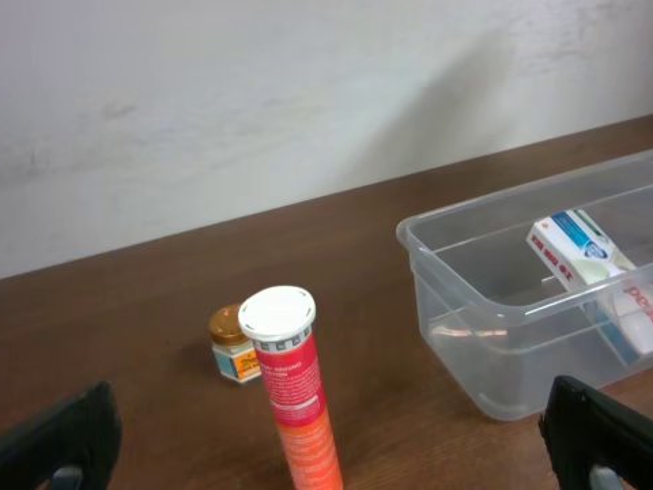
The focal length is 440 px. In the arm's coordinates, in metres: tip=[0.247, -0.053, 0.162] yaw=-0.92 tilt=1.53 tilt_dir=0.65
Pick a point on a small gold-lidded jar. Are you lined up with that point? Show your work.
Small gold-lidded jar: pixel (233, 346)
Where the gripper would land if lowered straight down: below the picture
Offset right in the picture ≈ -0.095 m
Offset up in the picture ≈ 0.189 m
Picture right, in the arm's axes = (cos(yaw), sin(yaw)) = (cos(-0.92), sin(-0.92)) = (0.606, -0.796)
Picture up, in the arm's axes = (-sin(yaw), cos(yaw)) = (0.796, 0.606)
Move = offset right × picture right + offset up × picture up = -0.095 × (0.606, -0.796) + 0.189 × (0.796, 0.606) = (0.093, 0.190) m
New position = tip + move = (0.247, -0.053) + (0.093, 0.190) = (0.340, 0.137) m
Distance to move = √(0.093² + 0.190²) = 0.212 m
Lined up (within 0.02 m)? 0.212 ≥ 0.02, so no
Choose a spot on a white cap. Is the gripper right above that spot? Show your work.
White cap: pixel (278, 311)
Where the gripper would land if lowered straight down: below the picture
Offset right in the picture ≈ -0.027 m
Offset up in the picture ≈ 0.081 m
Picture right, in the arm's axes = (cos(yaw), sin(yaw)) = (cos(-0.92), sin(-0.92)) = (0.606, -0.796)
Picture up, in the arm's axes = (-sin(yaw), cos(yaw)) = (0.796, 0.606)
Move = offset right × picture right + offset up × picture up = -0.027 × (0.606, -0.796) + 0.081 × (0.796, 0.606) = (0.048, 0.071) m
New position = tip + move = (0.247, -0.053) + (0.048, 0.071) = (0.295, 0.018) m
Distance to move = √(0.048² + 0.071²) = 0.086 m
Lined up (within 0.02 m)? 0.086 ≥ 0.02, so no
